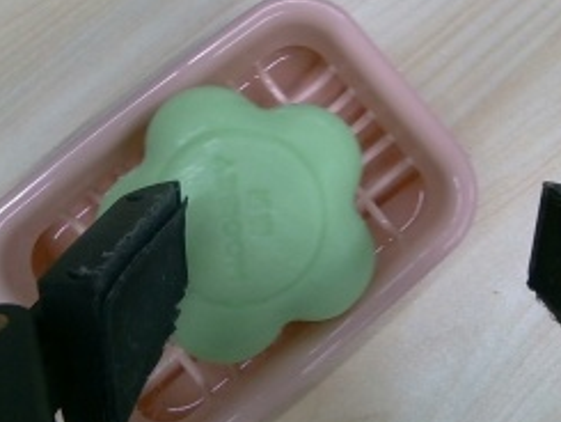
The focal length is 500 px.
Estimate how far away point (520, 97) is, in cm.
17.0
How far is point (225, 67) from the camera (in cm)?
13.7
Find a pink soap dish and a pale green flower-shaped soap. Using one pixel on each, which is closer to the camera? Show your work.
Pink soap dish: at (294, 53), depth ~ 14.4 cm
Pale green flower-shaped soap: at (264, 163), depth ~ 11.0 cm
Compare the depths: 11.0 < 14.4
Answer: pale green flower-shaped soap
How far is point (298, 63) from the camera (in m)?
0.15
